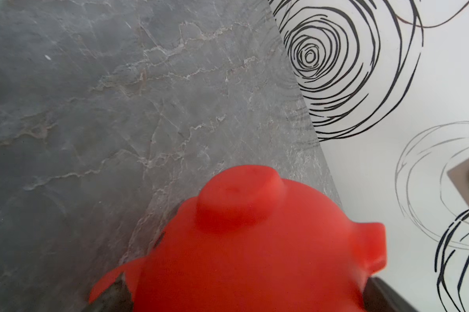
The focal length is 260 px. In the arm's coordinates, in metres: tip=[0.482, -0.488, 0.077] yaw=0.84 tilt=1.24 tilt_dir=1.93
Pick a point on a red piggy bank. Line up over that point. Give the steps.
Red piggy bank: at (248, 284)
Spot straight below the gripper: (245, 286)
Error right in the image ≈ -0.017 m
Error up in the image ≈ 0.000 m
Image right, in the arm's axes = (cos(yaw), sin(yaw)) = (cos(0.84), sin(0.84)) = (0.667, 0.745)
Image up, in the arm's axes = (-sin(yaw), cos(yaw)) = (-0.745, 0.667)
Move = error right · image right + error up · image up = -0.017 · (0.667, 0.745) + 0.000 · (-0.745, 0.667) = (-0.011, -0.013) m
Goal = tip + move = (0.482, -0.488) + (-0.011, -0.013) = (0.471, -0.501) m
Distance to move = √((-0.011)² + (-0.013)²) = 0.017 m
Lined up before moving (within 0.02 m)? 0.017 < 0.02, so yes
